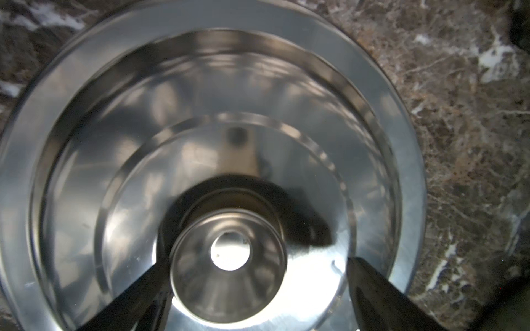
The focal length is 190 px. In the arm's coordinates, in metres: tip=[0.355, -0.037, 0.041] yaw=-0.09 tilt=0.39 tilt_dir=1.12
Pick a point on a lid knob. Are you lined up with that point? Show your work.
Lid knob: pixel (229, 283)
Where the gripper would land: (260, 262)
Error right in the picture ≈ -0.017 m
Error up in the picture ≈ -0.010 m
Picture right, in the arm's axes = (cos(yaw), sin(yaw)) = (cos(-0.09), sin(-0.09)) = (0.996, -0.090)
Picture up, in the arm's axes = (-sin(yaw), cos(yaw)) = (0.090, 0.996)
Move = error right × picture right + error up × picture up = -0.017 × (0.996, -0.090) + (-0.010) × (0.090, 0.996) = (-0.018, -0.008) m
Target = tip + move = (0.355, -0.037) + (-0.018, -0.008) = (0.337, -0.045) m
Distance to move = √((-0.018)² + (-0.008)²) = 0.01970 m
Lined up (within 0.02 m)? 0.01970 < 0.02, so yes
